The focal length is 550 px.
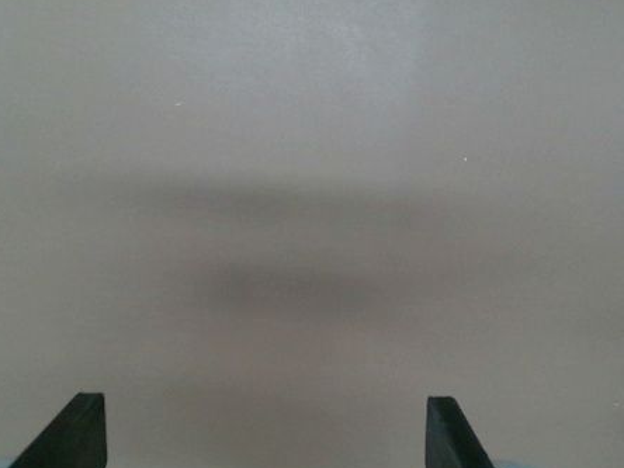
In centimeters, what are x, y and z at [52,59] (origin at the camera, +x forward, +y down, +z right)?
(49.0, -16.2, -24.1)

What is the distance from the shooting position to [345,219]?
53.0cm

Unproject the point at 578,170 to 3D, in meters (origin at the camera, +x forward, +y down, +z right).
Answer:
(0.522, -0.061, 0.255)

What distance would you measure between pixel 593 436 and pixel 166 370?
45.3 cm

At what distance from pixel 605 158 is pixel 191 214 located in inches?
15.76

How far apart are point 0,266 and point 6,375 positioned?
0.389 feet

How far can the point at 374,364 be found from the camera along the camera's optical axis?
56.6 centimetres

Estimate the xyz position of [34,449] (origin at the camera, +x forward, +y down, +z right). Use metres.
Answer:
(0.120, 0.047, -0.061)

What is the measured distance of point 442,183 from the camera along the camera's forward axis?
52.3cm

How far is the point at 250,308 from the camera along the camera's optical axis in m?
0.550

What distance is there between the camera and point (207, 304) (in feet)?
1.800

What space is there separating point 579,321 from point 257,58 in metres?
0.411

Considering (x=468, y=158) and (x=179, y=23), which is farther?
(x=468, y=158)

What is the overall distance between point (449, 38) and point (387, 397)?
361 millimetres

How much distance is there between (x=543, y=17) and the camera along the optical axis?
48.7 centimetres

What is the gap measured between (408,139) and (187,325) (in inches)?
11.23

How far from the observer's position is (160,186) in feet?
1.705

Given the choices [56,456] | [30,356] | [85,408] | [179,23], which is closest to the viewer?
[56,456]

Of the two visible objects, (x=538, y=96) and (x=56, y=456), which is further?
(x=538, y=96)

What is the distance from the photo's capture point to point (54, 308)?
54.8 cm

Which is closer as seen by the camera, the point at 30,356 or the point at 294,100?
the point at 294,100

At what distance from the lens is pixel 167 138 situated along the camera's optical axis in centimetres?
50.9

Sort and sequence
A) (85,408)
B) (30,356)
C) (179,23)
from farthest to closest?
(30,356), (179,23), (85,408)
